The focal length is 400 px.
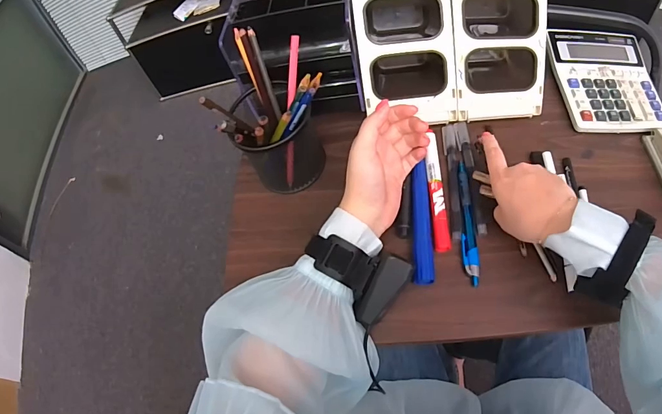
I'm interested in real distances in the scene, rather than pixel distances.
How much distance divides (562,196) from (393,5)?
1.042 ft

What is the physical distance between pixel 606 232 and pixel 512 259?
0.125 m

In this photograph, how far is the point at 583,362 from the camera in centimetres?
49.6

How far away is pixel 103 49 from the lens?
5.626 feet

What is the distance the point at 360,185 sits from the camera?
0.351 meters

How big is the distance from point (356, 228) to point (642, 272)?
9.66 inches

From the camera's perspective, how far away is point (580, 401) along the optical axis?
16.69 inches

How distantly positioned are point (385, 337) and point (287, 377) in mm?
103

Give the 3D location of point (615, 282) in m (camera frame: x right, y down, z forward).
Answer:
(0.223, 0.059, 0.252)

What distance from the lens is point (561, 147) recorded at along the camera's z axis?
0.410m

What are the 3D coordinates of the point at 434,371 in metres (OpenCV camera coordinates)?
(0.159, 0.264, 0.581)

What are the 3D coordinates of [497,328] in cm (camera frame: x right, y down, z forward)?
(15.7, 11.8, 34.6)

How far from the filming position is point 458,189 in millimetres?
411

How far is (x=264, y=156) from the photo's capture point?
43.1cm

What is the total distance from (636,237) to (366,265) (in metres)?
0.238

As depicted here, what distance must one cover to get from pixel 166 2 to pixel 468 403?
5.302 ft

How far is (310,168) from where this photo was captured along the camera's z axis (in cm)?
45.6

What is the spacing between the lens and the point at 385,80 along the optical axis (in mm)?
460
